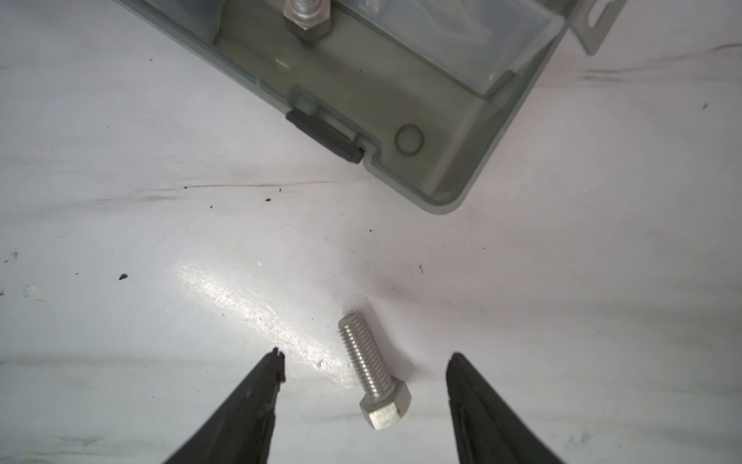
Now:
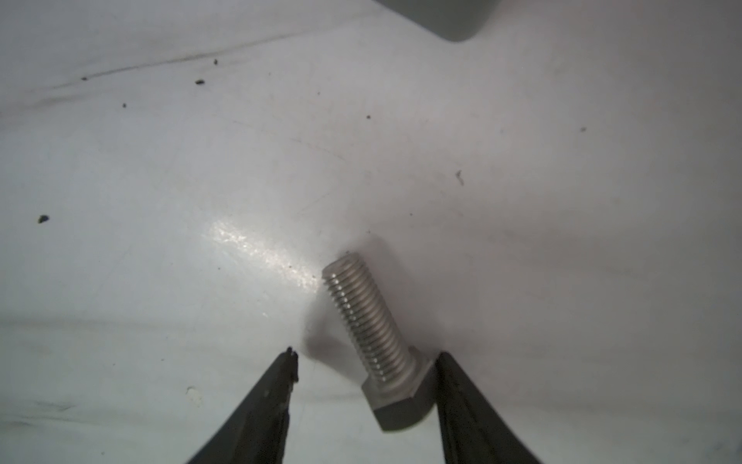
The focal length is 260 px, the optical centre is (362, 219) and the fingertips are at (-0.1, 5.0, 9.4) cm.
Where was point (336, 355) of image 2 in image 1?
[339, 384]
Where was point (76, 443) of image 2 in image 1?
out of view
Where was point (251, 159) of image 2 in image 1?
[294, 248]
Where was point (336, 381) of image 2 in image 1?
[337, 404]
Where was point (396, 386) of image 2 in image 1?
[383, 399]
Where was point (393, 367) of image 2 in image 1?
[381, 387]
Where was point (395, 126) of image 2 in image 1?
[386, 237]
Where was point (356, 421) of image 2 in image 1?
[349, 437]
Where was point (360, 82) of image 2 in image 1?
[367, 211]
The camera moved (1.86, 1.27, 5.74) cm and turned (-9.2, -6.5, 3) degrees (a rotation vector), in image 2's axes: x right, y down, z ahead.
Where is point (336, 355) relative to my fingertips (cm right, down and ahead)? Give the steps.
Match in image 1: (339, 384)
Lens distortion: small
With the camera's turn undone = (339, 384) rotated by (9.2, 6.5, -3) degrees = (376, 330)
Disparity in x = 376 - 336 = 40 px
Pixels from centre = 376 - 362 = 14 px
Depth = (focal length * move right - pixels from centre * move ahead) / disparity = (260 * 1.86 - 14 * 5.74) / 40 = (483.6 - 80.36) / 40 = 403.24 / 40 = 10.1 cm
Right of the camera ≈ -1.0 cm
Down from the camera ≈ 5.0 cm
From the fingertips = (right, down, depth) - fingertips = (-1.0, 5.0, 10.1) - (-0.1, 5.0, 9.4) = (-0.9, 0.0, 0.7) cm
Between the fingers? maybe
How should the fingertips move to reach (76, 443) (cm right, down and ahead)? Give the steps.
Match in image 1: out of view, so can't triangulate
Depth by eye ≈ 14.4 cm
Right of the camera ≈ -15.8 cm
Down from the camera ≈ 11.7 cm
From the fingertips = (right, down, depth) - fingertips = (-15.8, 11.7, 14.4) - (-0.1, 5.0, 9.4) = (-15.7, 6.7, 5.0) cm
Between the fingers? no
